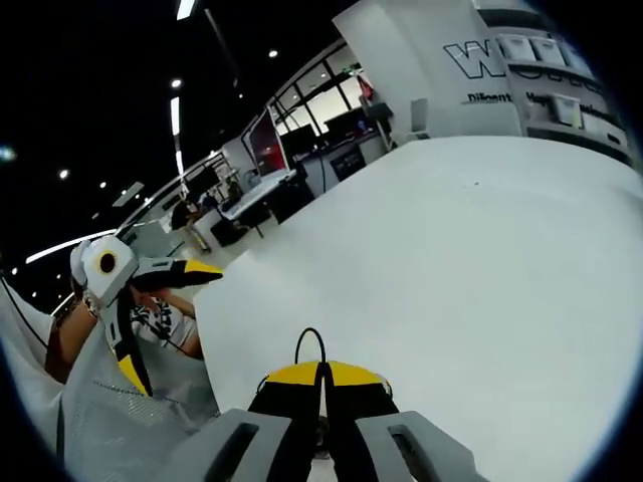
- Compute the depth of the surface at <213, 160> in camera coordinates. Answer in a sentence.
- Along the camera's viewing axis, the surface at <213, 160> is 172.2 inches out.
- How much distance separates the camera from the surface at <360, 172>? Answer in a sentence.
- The distance from the camera to the surface at <360, 172> is 30.1 inches.
- Figure out whether the surface at <402, 138> or the surface at <176, 186> is nearer the camera. Answer in a sentence.
- The nearer to the camera, of the surface at <176, 186> and the surface at <402, 138>, is the surface at <402, 138>.
- I'm checking: the surface at <447, 286> further than 4 inches from the camera? True or false?
- true
- Which has the larger depth value, the surface at <360, 342> or the surface at <333, 228>? Answer in a sentence.
- Comparing how far the surface at <360, 342> and the surface at <333, 228> are from the camera, the farther is the surface at <333, 228>.
